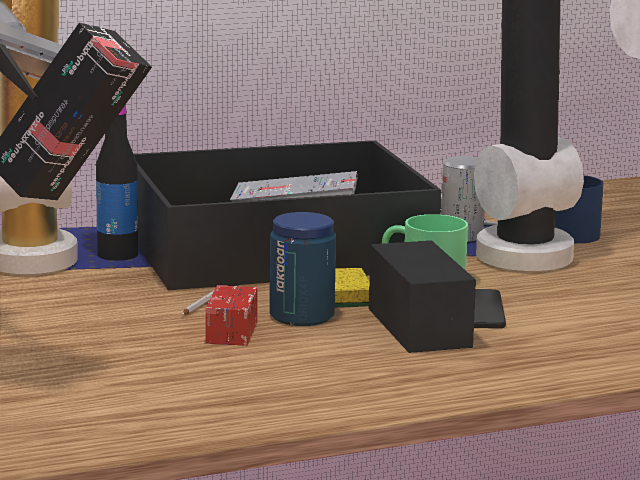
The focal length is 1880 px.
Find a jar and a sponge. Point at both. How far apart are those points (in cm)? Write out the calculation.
Jar: pixel (302, 269), depth: about 245.8 cm
Sponge: pixel (351, 288), depth: about 255.9 cm
Offset in the image plane: about 7.1 cm
Depth offset = 255.9 - 245.8 = 10.1 cm
Distance = sqrt(offset in the image plane^2 + depth offset^2) = sqrt(7.1^2 + 10.1^2) = 12.3 cm
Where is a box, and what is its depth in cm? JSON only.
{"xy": [422, 296], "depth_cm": 237.9}
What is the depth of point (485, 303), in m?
2.564
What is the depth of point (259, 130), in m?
3.330
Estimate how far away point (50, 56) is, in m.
2.340
